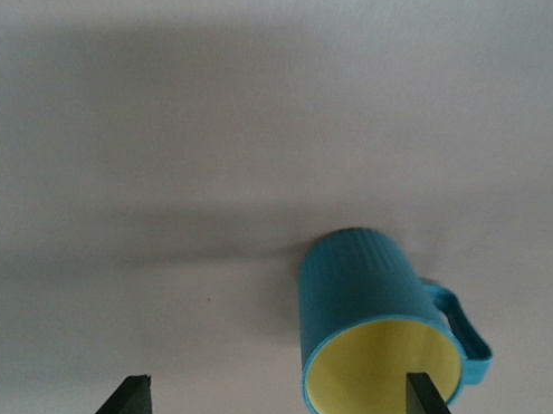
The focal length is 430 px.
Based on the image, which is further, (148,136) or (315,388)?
(148,136)

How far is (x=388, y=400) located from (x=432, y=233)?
11.1cm

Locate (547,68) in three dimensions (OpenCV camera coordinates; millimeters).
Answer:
(156, -80, 239)

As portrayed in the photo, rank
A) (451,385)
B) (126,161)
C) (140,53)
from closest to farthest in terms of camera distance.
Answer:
(451,385)
(140,53)
(126,161)

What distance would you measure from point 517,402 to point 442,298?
156mm

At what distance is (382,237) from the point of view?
10.82 inches

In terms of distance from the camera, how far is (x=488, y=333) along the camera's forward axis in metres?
0.317

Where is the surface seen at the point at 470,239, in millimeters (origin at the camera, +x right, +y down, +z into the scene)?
(132, 22, 284)

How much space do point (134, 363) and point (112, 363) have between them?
0.65 inches

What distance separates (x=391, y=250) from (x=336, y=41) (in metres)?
0.125

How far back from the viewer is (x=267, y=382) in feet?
1.104

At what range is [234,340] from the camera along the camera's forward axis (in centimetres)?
32.0

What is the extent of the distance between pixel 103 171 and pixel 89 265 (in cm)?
6.8

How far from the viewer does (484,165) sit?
0.263m

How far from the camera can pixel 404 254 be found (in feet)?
0.917

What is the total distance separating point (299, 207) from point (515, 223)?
0.480ft

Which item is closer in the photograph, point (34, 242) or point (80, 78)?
point (80, 78)

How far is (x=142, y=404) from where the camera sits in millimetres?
143

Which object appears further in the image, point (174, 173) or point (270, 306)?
point (270, 306)

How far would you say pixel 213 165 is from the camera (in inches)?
10.45

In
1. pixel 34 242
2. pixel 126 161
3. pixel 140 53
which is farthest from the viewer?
pixel 34 242

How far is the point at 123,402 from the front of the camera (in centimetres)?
13.0

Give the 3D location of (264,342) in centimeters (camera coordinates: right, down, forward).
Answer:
(-0.9, 10.1, 32.0)
